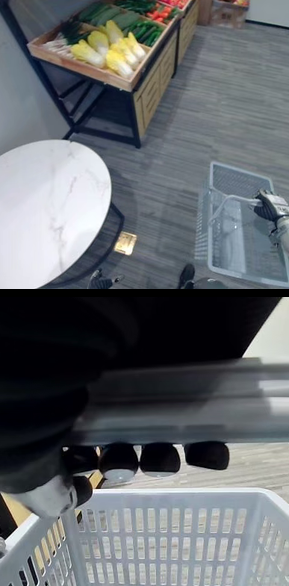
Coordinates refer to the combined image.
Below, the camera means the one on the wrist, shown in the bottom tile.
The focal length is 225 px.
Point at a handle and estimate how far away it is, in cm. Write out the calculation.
Pixel: (255, 421)
Edge pixels: (212, 364), (213, 440)
Size in the image = √((213 - 212)² + (440 - 364)²) = 76 px
Actual size ≈ 2.3 cm
Distance = focal length × actual size / size in the image = 225 × 2.3 / 76 = 6.8 cm
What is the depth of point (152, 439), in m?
0.08
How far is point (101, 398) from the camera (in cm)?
7.7
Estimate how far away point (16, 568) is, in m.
0.19
